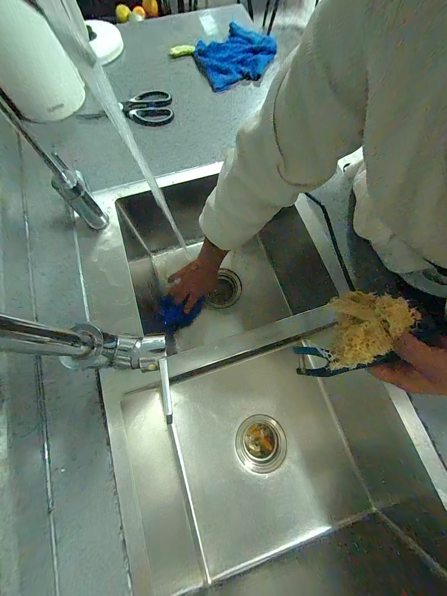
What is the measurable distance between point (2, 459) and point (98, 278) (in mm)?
245

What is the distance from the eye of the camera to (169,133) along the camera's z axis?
45.2cm

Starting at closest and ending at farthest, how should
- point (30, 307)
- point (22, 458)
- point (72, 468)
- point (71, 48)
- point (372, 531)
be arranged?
1. point (71, 48)
2. point (22, 458)
3. point (72, 468)
4. point (30, 307)
5. point (372, 531)

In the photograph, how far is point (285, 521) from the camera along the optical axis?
0.445 meters

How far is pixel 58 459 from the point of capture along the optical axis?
0.946 feet

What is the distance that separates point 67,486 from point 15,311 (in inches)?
9.37

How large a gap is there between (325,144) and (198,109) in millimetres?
410

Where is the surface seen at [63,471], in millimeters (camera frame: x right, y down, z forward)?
(-204, 220, 285)

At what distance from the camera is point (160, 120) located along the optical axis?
1.495 ft

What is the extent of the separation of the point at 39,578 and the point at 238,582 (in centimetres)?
33.7

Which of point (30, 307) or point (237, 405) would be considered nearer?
point (30, 307)

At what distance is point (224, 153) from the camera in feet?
1.436

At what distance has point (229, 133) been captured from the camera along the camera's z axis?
453mm

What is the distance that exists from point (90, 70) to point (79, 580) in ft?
1.665

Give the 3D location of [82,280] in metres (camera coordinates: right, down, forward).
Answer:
(-0.228, -0.029, 0.361)

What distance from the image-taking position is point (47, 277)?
1.176ft

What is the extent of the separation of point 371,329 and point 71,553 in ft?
1.355

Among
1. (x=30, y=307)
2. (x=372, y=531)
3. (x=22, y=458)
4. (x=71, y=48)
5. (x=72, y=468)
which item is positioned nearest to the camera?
(x=71, y=48)

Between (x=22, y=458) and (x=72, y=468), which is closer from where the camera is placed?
(x=22, y=458)

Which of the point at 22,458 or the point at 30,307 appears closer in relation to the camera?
the point at 22,458

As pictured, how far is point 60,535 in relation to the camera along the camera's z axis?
0.262 m

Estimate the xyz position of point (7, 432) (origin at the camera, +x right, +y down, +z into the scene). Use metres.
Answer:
(-0.248, 0.154, 0.257)

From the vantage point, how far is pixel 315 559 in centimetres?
39.9
